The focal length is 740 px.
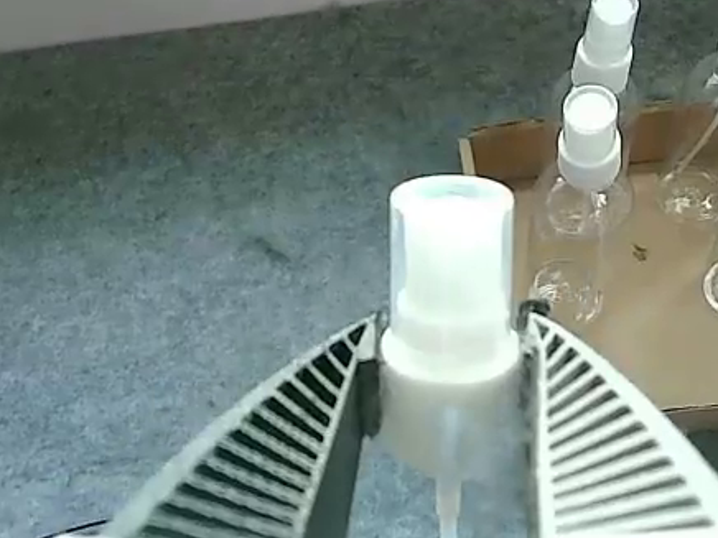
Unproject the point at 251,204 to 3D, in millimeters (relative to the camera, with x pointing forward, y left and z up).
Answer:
(420, 60, 36)

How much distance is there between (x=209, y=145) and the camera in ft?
1.466

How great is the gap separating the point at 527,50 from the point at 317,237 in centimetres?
18.1

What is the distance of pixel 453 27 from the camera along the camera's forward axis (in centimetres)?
46.9

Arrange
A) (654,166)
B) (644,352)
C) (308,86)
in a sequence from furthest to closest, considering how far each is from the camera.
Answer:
(308,86), (654,166), (644,352)

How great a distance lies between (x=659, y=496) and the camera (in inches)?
3.41

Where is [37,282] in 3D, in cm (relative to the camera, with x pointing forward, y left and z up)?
(41.5, 17.1, -0.6)

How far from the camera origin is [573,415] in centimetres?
10.3

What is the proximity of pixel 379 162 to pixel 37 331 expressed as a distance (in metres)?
0.199

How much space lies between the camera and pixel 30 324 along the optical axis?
0.402 meters

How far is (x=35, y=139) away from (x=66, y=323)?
0.454ft

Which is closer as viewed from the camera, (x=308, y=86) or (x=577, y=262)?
(x=577, y=262)

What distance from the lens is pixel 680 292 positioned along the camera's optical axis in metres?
0.348

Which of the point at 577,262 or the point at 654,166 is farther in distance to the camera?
the point at 654,166

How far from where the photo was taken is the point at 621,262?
36.1cm

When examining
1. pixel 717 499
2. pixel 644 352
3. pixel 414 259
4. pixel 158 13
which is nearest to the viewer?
pixel 717 499

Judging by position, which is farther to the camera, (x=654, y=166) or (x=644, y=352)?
(x=654, y=166)

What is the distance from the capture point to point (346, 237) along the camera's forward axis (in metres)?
0.397

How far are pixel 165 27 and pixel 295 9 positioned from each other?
3.50 inches

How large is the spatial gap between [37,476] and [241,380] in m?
0.098

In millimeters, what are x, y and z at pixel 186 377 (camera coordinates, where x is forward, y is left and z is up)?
(371, 82, -52)

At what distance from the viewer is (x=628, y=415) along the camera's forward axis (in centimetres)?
10.1

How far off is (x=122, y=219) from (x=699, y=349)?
0.310 m
